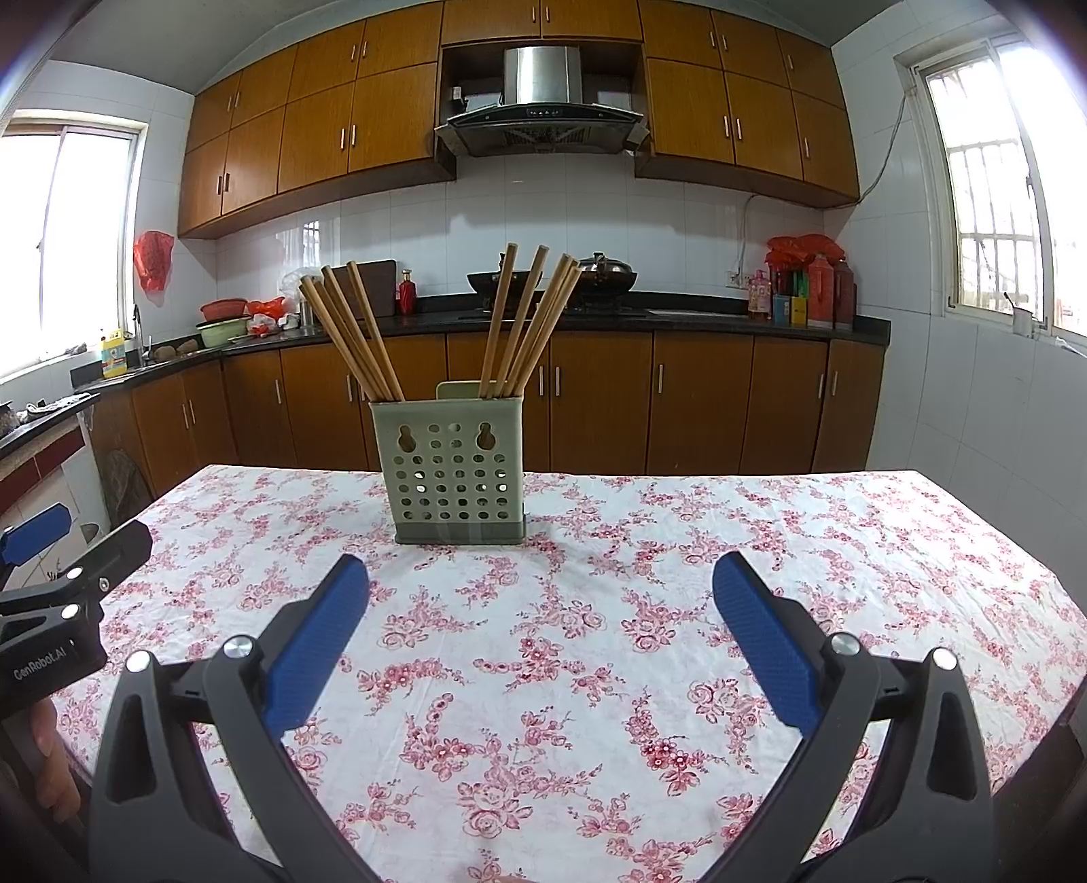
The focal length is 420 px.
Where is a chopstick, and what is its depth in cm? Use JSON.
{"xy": [382, 356], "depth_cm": 31.4}
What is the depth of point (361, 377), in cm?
31.9
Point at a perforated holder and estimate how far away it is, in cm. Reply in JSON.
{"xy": [450, 452], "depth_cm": 35.4}
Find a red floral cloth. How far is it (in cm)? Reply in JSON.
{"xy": [552, 706], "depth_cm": 21.7}
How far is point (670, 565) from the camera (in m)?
0.35
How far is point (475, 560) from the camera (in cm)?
36.2
